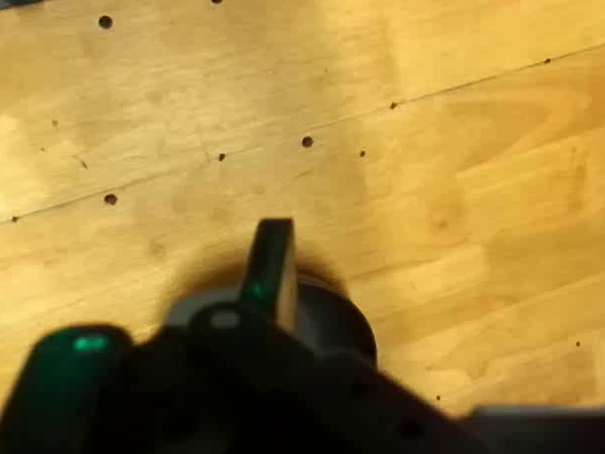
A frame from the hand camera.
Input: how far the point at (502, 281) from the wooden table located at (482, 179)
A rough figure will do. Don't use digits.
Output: Eleven centimetres
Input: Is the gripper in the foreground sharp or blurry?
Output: Blurry
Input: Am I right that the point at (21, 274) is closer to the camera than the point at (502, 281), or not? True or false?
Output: True
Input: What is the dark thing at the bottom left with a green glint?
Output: Part of the gripper
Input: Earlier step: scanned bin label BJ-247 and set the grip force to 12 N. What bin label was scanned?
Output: BJ-247
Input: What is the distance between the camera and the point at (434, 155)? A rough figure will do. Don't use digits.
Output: Sixty-two centimetres
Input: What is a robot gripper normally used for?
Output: It is used to grasp and move objects.
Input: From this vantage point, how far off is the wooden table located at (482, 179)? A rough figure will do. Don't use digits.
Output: Sixty-four centimetres
